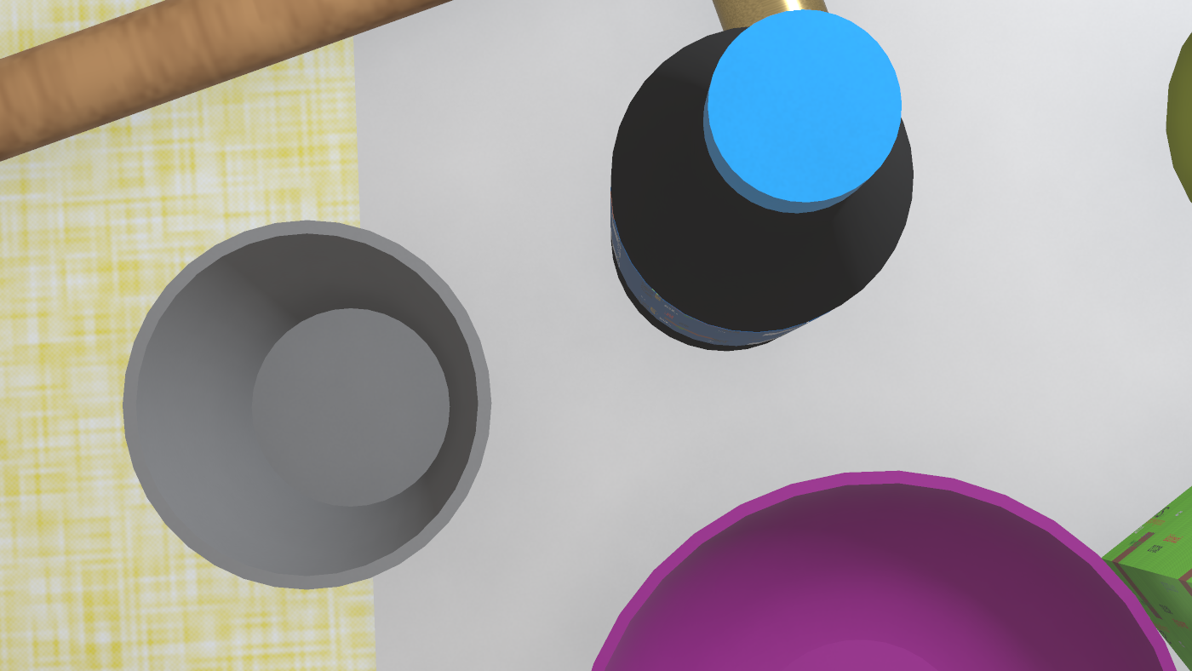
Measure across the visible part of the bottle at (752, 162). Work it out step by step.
Real size ≈ 6.0 cm
Edge pixels: (712, 34), (804, 324)
Size in the image = √((804 − 712)² + (324 − 34)²) = 304 px
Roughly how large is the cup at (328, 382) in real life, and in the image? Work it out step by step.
Real size ≈ 8.2 cm
Edge pixels: (176, 535), (437, 274)
Size in the image = √((437 − 176)² + (535 − 274)²) = 369 px
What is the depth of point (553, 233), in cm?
56.2
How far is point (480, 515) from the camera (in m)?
0.56
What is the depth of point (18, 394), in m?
0.56
